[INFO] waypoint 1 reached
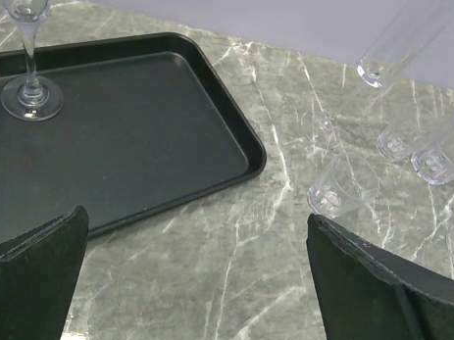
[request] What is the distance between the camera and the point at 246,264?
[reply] 41.6 cm
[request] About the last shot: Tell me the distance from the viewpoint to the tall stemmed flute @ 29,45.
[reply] 36.2 cm
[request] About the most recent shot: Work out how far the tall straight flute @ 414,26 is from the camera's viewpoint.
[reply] 40.8 cm
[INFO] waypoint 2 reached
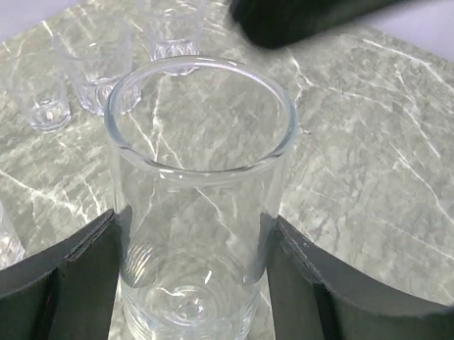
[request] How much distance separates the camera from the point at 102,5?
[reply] 60.2 cm
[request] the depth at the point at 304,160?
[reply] 44.1 cm
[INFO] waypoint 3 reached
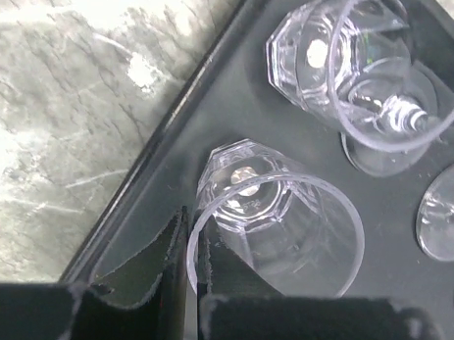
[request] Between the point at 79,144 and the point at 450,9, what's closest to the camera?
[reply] the point at 79,144
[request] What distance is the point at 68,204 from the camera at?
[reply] 18.3 cm
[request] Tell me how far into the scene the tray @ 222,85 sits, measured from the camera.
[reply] 18.9 cm
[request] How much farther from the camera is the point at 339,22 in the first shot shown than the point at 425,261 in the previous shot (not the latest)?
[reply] 23.2 cm
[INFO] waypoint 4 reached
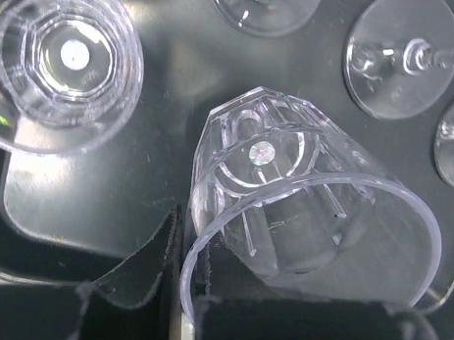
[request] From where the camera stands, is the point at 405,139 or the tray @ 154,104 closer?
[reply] the tray @ 154,104
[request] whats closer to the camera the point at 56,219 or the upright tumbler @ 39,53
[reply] the upright tumbler @ 39,53
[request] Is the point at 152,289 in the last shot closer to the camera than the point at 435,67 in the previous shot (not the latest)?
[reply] yep
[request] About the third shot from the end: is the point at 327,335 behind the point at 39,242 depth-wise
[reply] nope
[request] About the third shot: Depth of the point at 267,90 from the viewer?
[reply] 19.7 cm
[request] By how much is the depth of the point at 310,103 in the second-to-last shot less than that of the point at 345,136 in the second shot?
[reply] 27.6 cm
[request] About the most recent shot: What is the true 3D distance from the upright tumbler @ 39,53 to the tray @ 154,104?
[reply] 6.1 cm
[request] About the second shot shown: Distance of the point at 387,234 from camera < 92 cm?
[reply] yep
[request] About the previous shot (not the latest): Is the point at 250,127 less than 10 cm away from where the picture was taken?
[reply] nope
